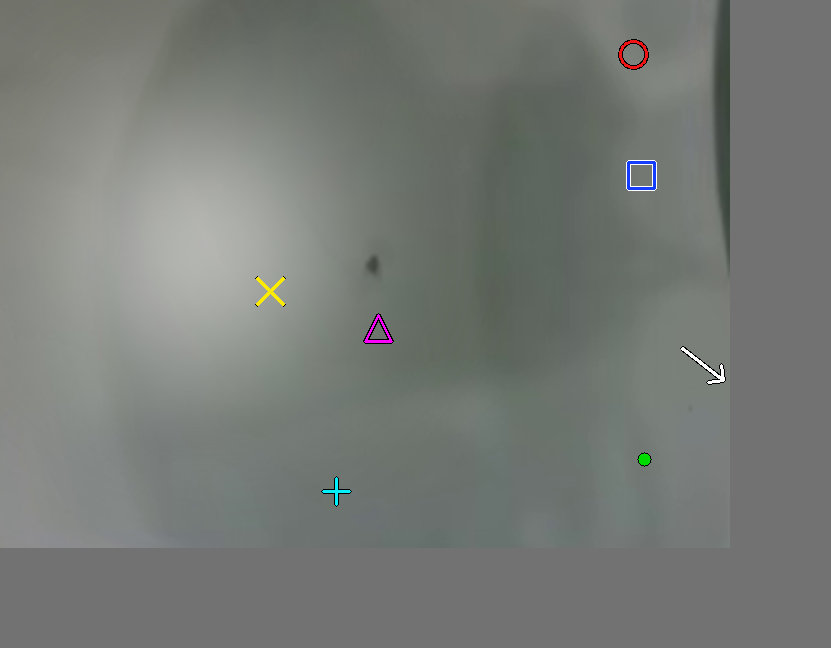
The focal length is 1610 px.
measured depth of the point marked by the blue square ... 17.7 inches
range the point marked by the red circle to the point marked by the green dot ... 4.8 inches
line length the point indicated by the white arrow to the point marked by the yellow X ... 5.9 inches
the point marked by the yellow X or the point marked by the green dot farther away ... The point marked by the green dot
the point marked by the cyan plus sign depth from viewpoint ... 14.0 inches
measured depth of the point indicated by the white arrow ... 17.5 inches
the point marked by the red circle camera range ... 18.3 inches
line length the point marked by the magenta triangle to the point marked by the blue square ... 4.4 inches
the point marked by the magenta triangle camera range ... 14.9 inches
